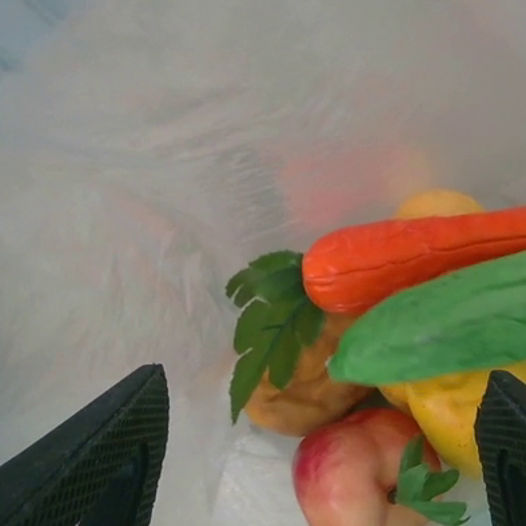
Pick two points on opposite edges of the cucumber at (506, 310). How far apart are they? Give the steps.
True span ~ 3.6 cm
Edges: (492, 261), (521, 360)
Span in the image = sqrt((521 - 492)**2 + (360 - 261)**2) = 103 px
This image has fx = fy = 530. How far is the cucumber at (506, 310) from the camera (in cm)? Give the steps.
Depth = focal length * true span / span in the image = 530 * 3.6 / 103 = 18.5 cm
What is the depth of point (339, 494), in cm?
20.2
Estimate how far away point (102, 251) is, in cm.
36.5
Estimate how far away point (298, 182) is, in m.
0.335
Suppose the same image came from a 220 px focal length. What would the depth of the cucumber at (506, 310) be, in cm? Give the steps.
Depth = focal length * true span / span in the image = 220 * 3.6 / 103 = 7.7 cm
